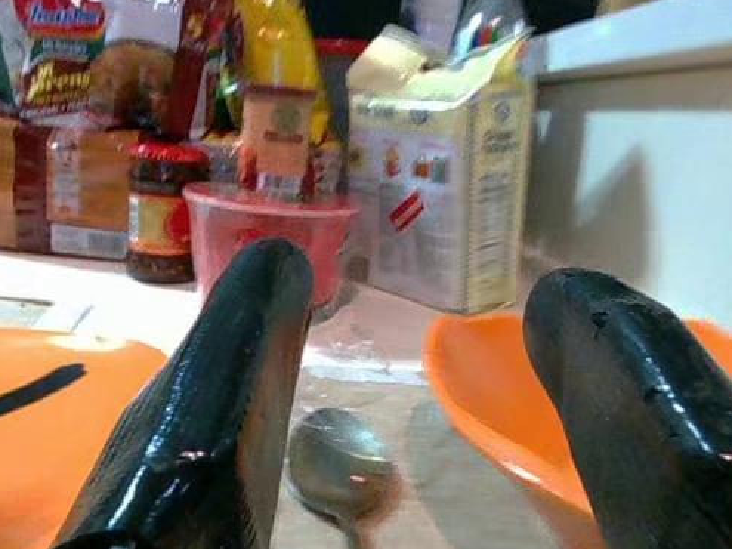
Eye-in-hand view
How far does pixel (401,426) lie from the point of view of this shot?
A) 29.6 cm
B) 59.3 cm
A) 29.6 cm
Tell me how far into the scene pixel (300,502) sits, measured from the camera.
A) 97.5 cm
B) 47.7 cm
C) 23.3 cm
C) 23.3 cm
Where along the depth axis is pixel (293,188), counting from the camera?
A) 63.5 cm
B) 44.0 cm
B) 44.0 cm
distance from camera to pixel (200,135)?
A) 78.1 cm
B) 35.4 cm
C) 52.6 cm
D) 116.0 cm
C) 52.6 cm
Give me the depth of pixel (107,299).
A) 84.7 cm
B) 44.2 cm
B) 44.2 cm
